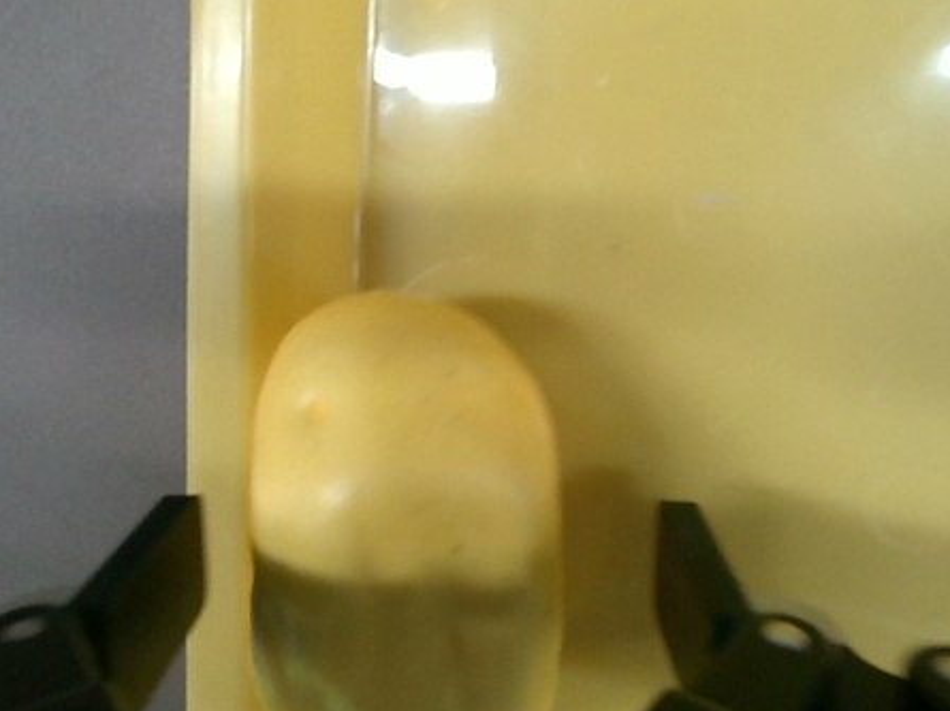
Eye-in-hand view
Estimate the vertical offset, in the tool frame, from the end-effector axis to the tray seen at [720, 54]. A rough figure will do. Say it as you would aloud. Up by ten centimetres
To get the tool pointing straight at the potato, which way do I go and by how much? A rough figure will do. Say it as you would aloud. Left by zero centimetres and up by two centimetres
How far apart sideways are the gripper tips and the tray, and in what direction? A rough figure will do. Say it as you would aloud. Right by six centimetres
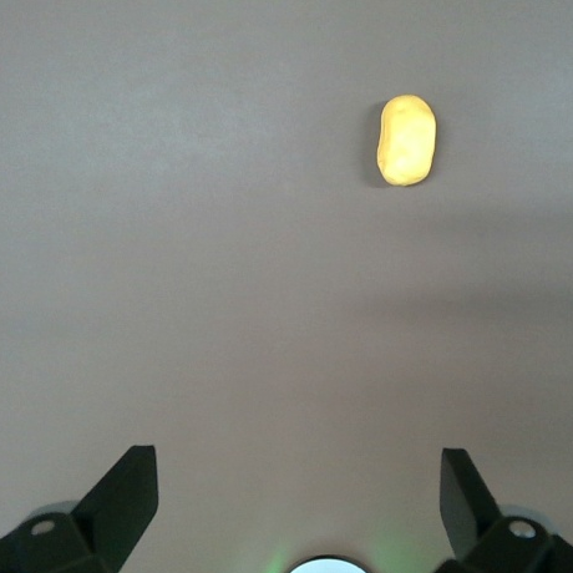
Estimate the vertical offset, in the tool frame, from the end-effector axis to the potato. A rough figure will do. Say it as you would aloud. Up by twenty centimetres
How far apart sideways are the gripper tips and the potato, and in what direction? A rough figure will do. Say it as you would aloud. Right by nine centimetres
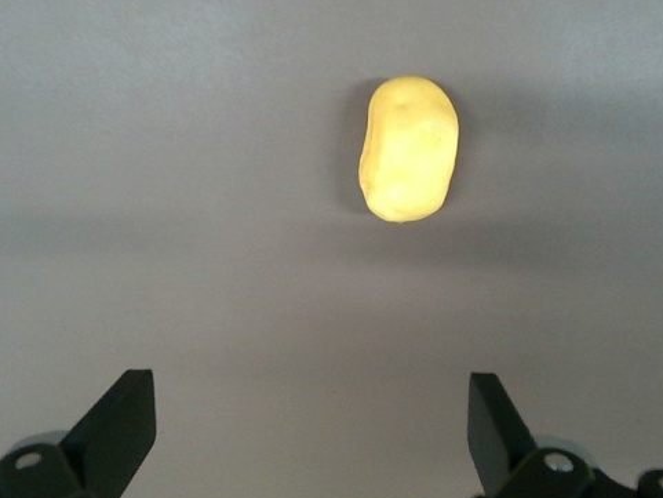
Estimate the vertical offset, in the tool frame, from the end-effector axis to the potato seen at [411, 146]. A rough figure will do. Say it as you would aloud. Up by eight centimetres
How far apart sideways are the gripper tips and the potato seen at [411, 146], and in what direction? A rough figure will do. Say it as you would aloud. Right by five centimetres
